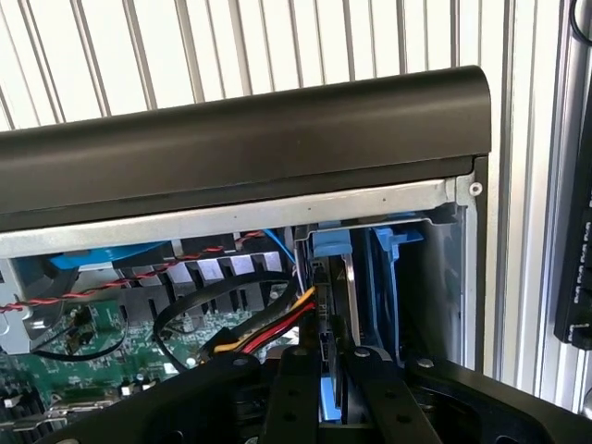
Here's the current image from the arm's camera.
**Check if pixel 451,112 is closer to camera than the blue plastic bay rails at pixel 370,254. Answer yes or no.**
yes

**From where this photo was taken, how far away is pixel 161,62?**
Around 28.3 centimetres.

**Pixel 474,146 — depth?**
12.6 centimetres.

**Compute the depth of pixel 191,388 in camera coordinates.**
Approximately 8.9 centimetres.

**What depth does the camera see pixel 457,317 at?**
It's 17.0 centimetres away.

